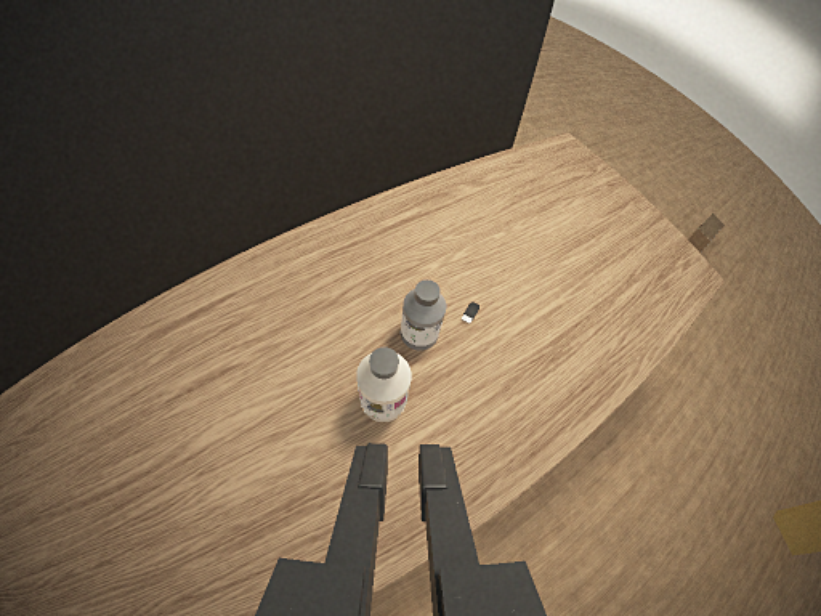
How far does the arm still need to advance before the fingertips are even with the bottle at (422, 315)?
30.9cm
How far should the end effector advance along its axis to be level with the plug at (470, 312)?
40.9cm
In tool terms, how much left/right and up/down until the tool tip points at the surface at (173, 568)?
30.0cm left / 28.7cm down
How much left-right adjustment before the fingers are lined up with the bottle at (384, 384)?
2.1cm left
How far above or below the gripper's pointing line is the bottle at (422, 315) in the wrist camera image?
2.6cm up
